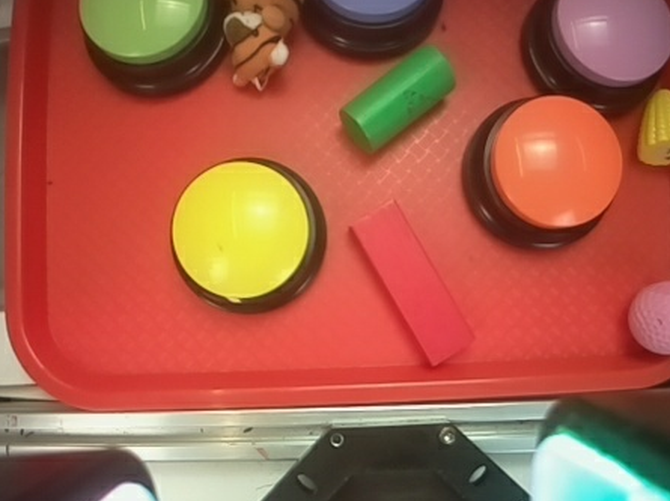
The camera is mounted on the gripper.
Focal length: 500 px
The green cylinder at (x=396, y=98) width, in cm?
around 2.9 cm
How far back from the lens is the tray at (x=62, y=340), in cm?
around 28.6 cm
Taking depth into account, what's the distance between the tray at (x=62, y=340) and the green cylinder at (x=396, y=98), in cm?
around 23.7 cm
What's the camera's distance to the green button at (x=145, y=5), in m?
around 0.261 m
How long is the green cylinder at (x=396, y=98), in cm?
around 6.7 cm
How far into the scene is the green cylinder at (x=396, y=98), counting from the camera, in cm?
around 26.6 cm
